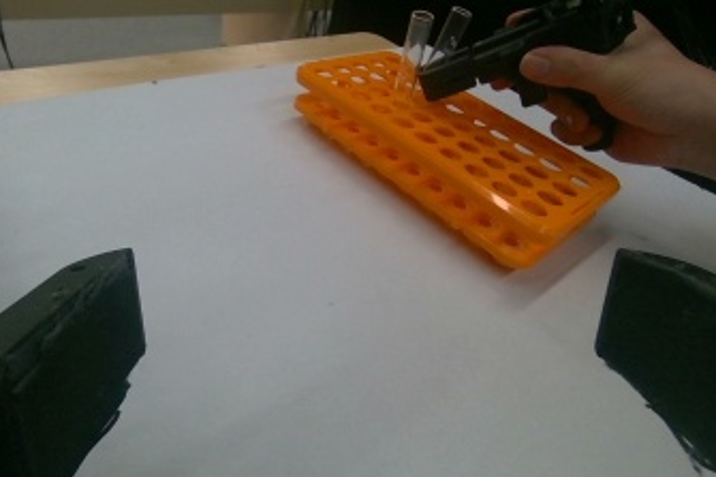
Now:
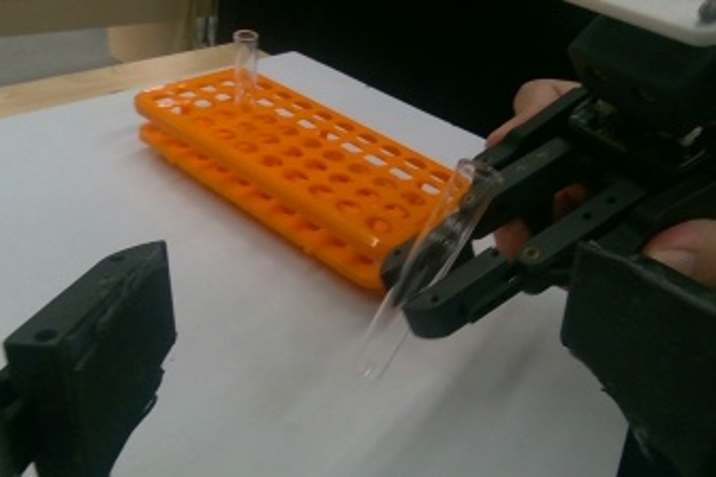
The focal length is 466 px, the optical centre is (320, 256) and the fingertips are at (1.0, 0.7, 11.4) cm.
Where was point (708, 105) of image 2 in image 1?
out of view
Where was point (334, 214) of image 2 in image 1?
[491, 194]
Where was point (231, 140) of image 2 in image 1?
[388, 115]
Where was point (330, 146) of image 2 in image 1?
[479, 131]
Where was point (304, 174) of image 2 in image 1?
[458, 153]
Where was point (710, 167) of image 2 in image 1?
out of view
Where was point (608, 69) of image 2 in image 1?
out of view
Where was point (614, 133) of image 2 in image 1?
out of view
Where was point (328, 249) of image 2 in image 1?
[474, 227]
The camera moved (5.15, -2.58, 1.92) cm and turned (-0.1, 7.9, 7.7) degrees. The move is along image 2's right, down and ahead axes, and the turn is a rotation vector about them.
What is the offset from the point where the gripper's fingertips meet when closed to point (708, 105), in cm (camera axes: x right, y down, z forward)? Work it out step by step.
Same point in image 1: out of view, so can't triangulate
Estimated depth ≈ 14.1 cm
Right of the camera ≈ 11.9 cm
Down from the camera ≈ -4.6 cm
From the fingertips = (right, down, depth) - fingertips = (11.9, -4.6, 14.1) - (1.0, 0.7, 11.4) = (10.9, -5.3, 2.7) cm
Between the fingers? no
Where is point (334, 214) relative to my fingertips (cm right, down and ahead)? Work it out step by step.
Same point in image 1: (491, 194)
Lens distortion: small
Without the rotation = (491, 194) rotated by (0.1, -7.9, -7.7) degrees = (412, 178)
Shift in x = 412 - 334 = 78 px
Pixels from centre = 412 - 320 = 92 px
Depth = (focal length * move right - pixels from centre * move ahead) / shift = (466 * 5.15 - 92 * 1.92) / 78 = (2399.9 - 176.64) / 78 = 2223.26 / 78 = 28.5 cm
Right of the camera = (x - centre x) * depth / focal length = (334 - 320) * 28.5 / 466 = 0.9 cm
Down from the camera = (y - centre y) * depth / focal length = (214 - 256) * 28.5 / 466 = -2.6 cm
From the fingertips = (right, down, depth) - fingertips = (0.9, -2.6, 28.5) - (1.0, 0.7, 11.4) = (-0.1, -3.3, 17.1) cm
Between the fingers? no
